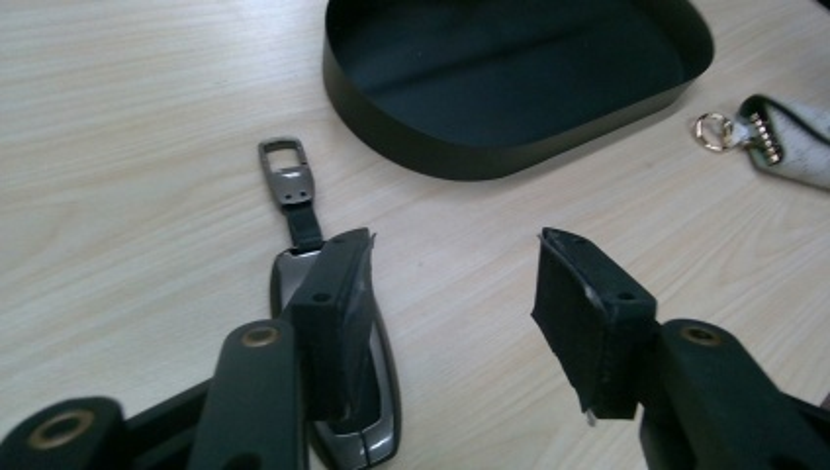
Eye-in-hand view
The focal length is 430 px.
<question>Give me the signed offset of the metal clasp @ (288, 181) from the camera along each of the axes x right, y up, z backward, in millimetres.</question>
<answer>(-59, 25, -197)</answer>
